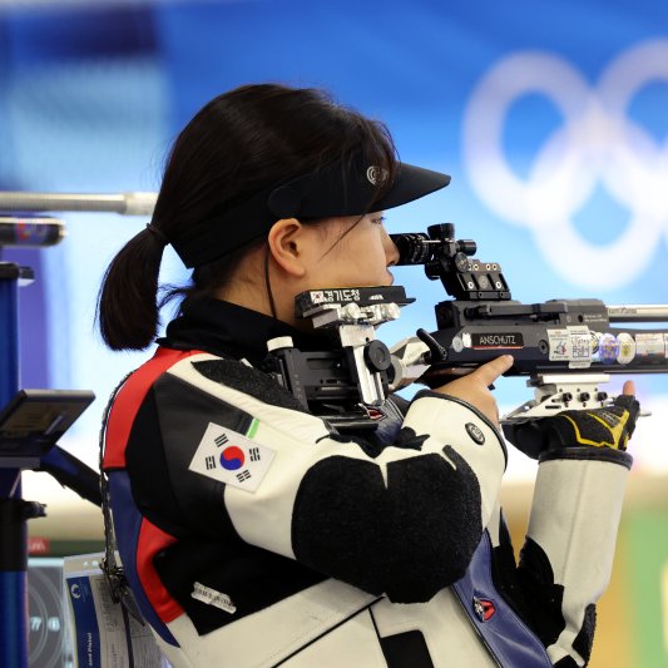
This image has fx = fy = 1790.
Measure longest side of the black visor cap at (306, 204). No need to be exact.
Approx. 1 ft

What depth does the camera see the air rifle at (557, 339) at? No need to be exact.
Approx. 6 ft

